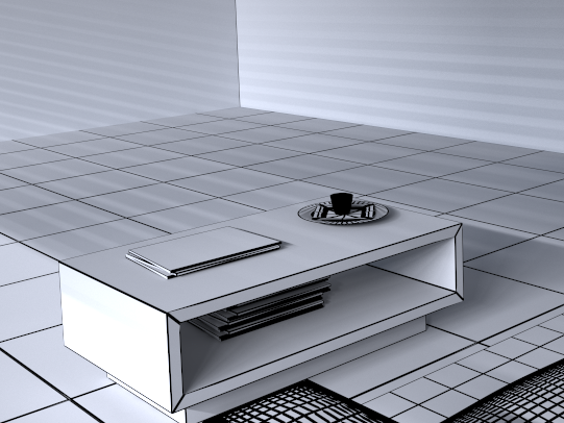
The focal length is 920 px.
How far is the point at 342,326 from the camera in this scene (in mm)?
3015

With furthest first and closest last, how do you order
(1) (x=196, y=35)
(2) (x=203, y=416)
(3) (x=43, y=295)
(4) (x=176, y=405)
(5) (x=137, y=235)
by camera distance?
(1) (x=196, y=35)
(5) (x=137, y=235)
(3) (x=43, y=295)
(2) (x=203, y=416)
(4) (x=176, y=405)

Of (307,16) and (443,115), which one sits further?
(307,16)

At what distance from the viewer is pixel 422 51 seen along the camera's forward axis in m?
7.05

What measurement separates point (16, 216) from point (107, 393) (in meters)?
2.46

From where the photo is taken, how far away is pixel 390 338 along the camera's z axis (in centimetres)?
322

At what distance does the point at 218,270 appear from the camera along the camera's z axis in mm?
2842

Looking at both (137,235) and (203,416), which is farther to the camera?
(137,235)

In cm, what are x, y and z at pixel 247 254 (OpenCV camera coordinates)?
(-11, 13, 293)

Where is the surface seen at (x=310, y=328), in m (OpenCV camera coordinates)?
(0.09, 0.37, 3.01)

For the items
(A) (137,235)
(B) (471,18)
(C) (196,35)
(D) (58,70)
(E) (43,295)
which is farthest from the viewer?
(C) (196,35)

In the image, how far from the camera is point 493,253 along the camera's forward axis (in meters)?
4.16

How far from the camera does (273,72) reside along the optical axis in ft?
28.1

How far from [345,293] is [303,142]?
382 cm

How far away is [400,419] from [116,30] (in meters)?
6.08

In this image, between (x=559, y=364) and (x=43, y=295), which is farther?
(x=43, y=295)

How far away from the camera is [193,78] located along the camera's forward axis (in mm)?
8689

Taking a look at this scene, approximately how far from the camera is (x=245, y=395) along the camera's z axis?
9.37 ft

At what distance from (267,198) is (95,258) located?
240cm

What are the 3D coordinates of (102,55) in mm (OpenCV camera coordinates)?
(-1583, -1370, 8052)

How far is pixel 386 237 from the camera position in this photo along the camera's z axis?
122 inches

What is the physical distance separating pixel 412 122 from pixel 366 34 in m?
0.85

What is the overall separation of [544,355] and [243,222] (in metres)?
1.12
